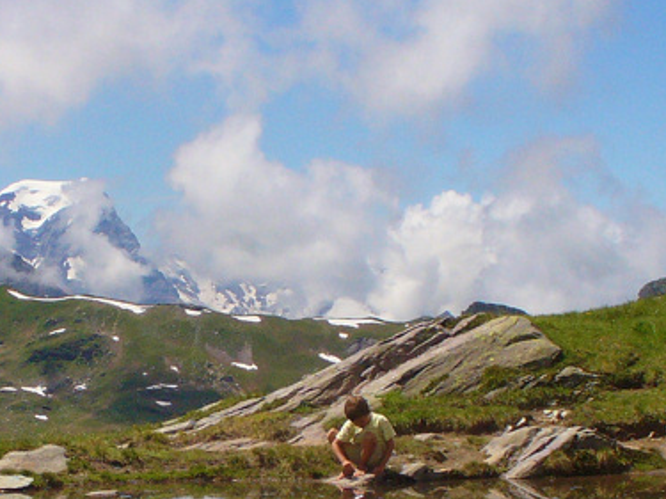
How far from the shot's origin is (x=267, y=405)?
142 feet

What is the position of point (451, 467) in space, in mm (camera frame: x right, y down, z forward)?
(3066, 5959, 28999)

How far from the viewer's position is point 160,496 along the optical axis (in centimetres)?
2718

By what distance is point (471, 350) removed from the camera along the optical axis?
129 feet

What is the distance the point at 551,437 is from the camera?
30100 millimetres

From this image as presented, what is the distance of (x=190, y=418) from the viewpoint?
154ft

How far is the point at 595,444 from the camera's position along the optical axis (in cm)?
3003

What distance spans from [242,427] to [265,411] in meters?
2.97

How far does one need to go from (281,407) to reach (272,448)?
970 cm

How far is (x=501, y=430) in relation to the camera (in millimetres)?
33259

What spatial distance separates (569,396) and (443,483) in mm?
8865

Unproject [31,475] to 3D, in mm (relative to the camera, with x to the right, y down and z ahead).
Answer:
(-8768, 6621, 28949)

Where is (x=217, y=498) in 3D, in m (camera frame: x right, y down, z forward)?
(-2.99, 6.51, 26.66)

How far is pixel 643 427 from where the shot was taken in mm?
32364

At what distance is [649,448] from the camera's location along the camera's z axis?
3108 cm
